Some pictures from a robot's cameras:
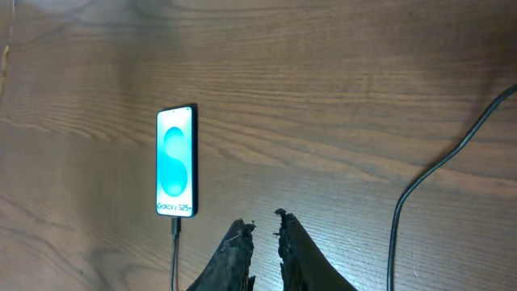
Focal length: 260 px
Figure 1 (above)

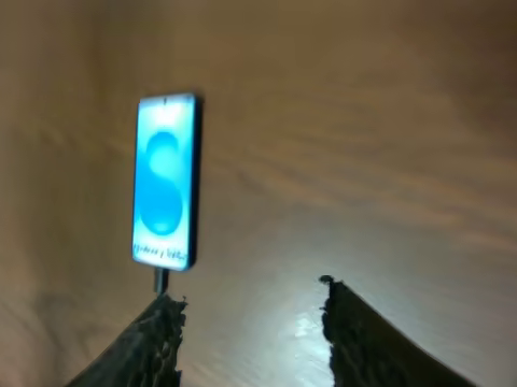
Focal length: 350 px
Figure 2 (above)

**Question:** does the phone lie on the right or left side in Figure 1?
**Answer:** Left.

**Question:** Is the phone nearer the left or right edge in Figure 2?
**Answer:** Left.

